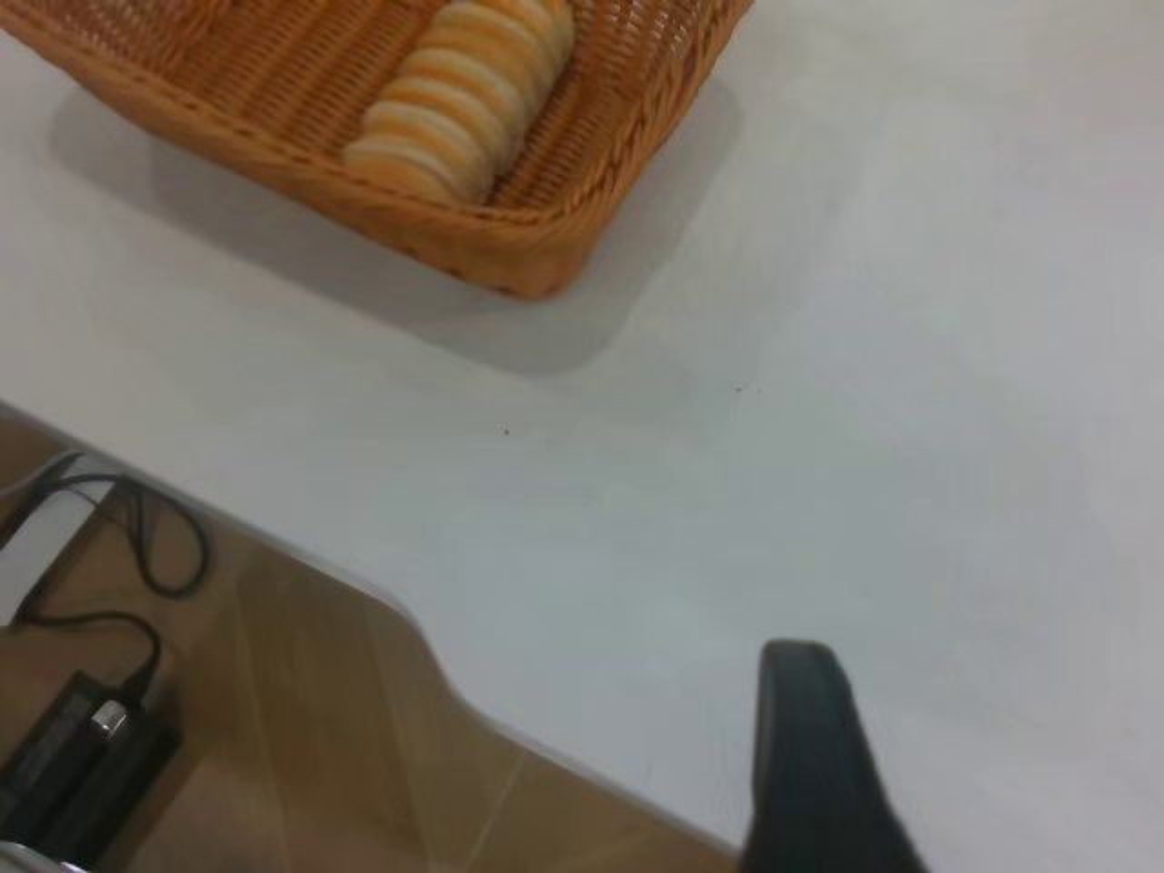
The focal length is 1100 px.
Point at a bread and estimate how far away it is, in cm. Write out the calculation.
Location: (446, 126)
Edges: (409, 55), (528, 126)
Apparent span = √((528 − 409)² + (126 − 55)²) = 139 px
Actual span ≈ 6.1 cm
Distance = focal length × actual span ÷ apparent span = 1100 × 6.1 ÷ 139 = 48.3 cm
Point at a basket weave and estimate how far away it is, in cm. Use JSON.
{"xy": [264, 86], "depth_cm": 54.2}
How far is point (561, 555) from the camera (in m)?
0.441
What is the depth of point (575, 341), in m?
0.487
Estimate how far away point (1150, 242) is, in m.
0.518
